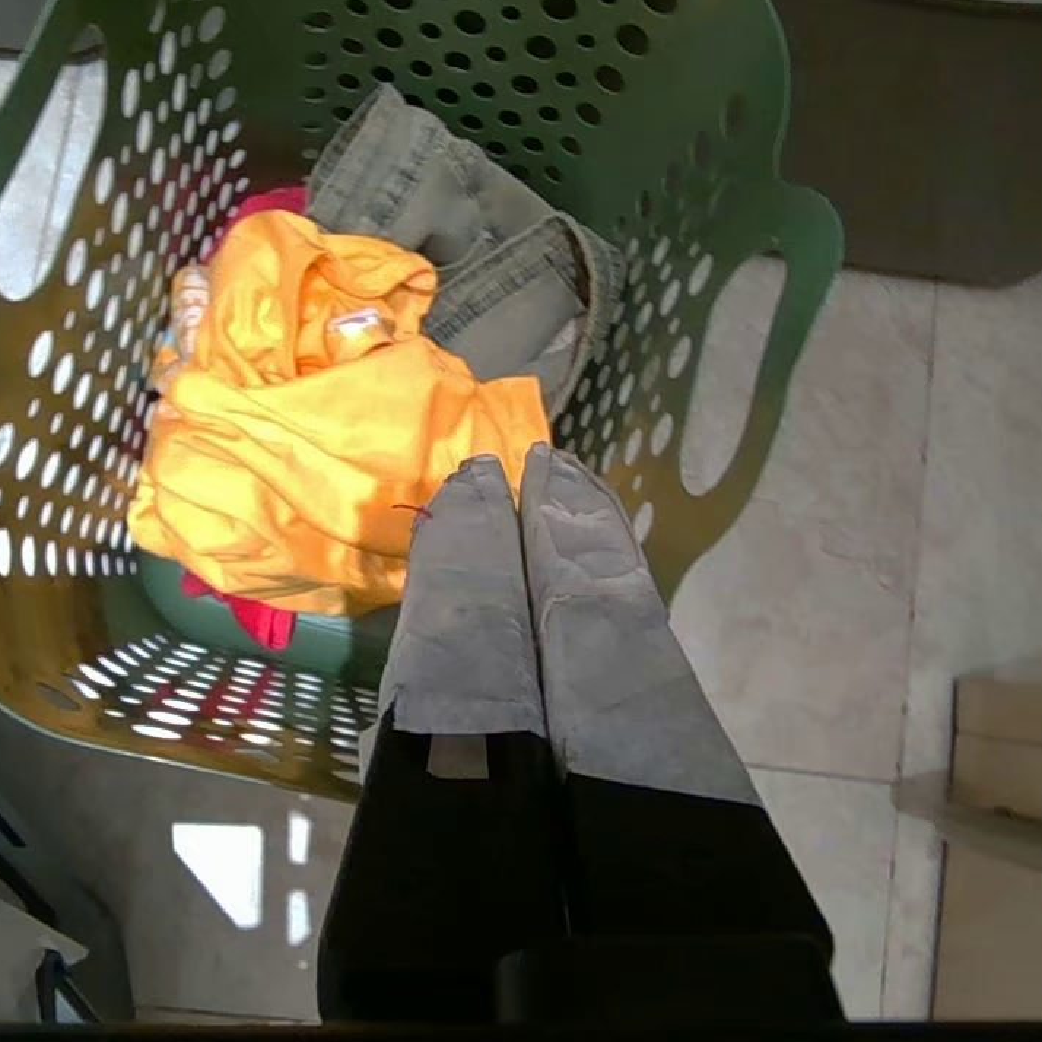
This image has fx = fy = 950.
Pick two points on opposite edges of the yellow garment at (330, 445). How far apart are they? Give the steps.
Physical size ~ 21.6 cm
Edge pixels: (253, 597), (425, 261)
Size in the image = sqrt((425 - 253)**2 + (597 - 261)**2) = 377 px
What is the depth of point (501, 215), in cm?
55.9
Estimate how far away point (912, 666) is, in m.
0.730
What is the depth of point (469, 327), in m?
0.538
